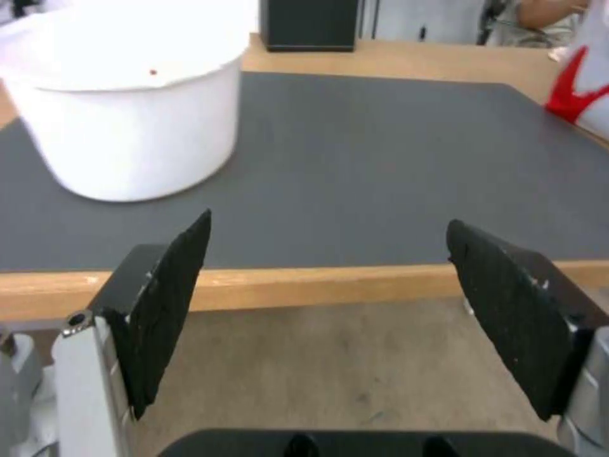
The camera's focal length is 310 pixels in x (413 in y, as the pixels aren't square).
Tell me how far into the scene the mat at column 380, row 165 sits, measured from the camera.
(A) 709 mm
(B) 184 mm
(C) 361 mm
(D) 1392 mm
(C) 361 mm

I'm wondering how far point column 393, row 68 is from point column 283, row 370.
(A) 434 mm
(B) 2487 mm
(C) 776 mm
(D) 1389 mm
(C) 776 mm

Camera distance of point column 393, row 68?
(A) 304 mm
(B) 2704 mm
(C) 1304 mm
(D) 629 mm
(D) 629 mm

Please report the distance between the lens and point column 137, row 190.
(A) 148 mm
(B) 519 mm
(C) 277 mm
(C) 277 mm

